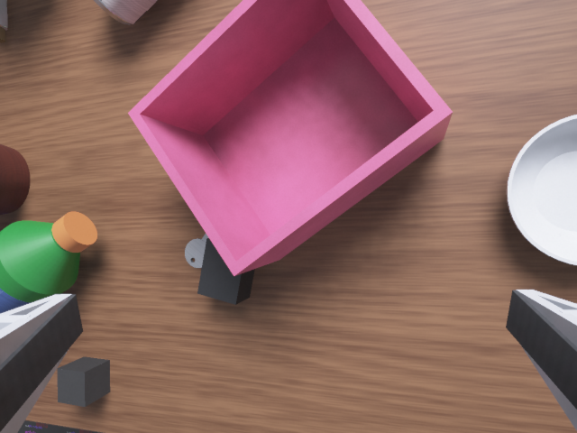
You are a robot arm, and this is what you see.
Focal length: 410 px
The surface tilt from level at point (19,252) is 34 deg.
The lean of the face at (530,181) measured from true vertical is 62 deg.
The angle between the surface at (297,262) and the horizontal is 0 deg.
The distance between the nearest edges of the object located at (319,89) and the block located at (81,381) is 18 centimetres.
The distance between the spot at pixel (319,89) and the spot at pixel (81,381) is 30 centimetres.
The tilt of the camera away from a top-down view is 18 deg.
